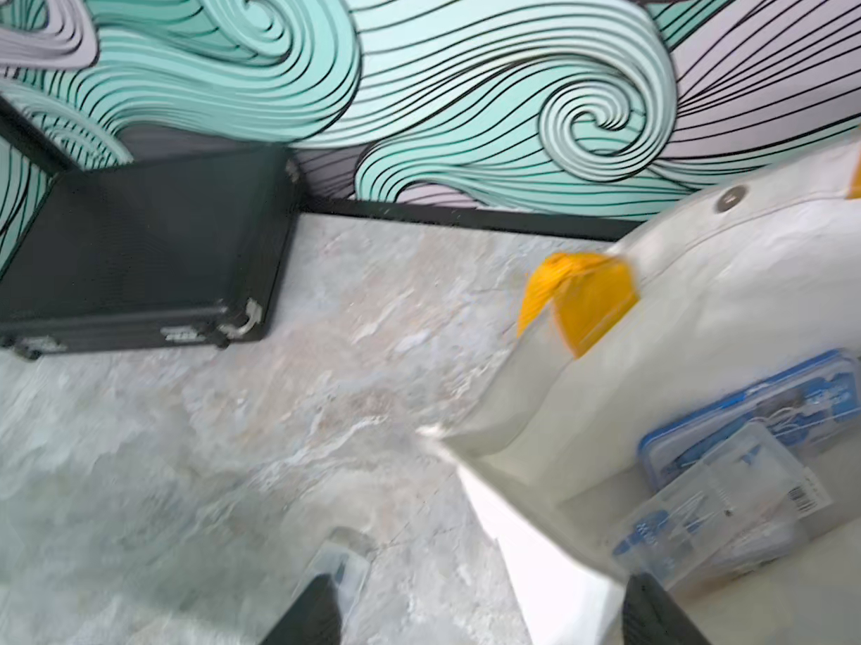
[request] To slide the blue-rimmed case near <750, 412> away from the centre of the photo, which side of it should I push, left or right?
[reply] Left
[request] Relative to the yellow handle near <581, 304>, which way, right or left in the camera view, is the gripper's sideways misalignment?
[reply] Left
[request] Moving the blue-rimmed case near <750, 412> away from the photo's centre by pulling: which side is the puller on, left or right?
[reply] Right
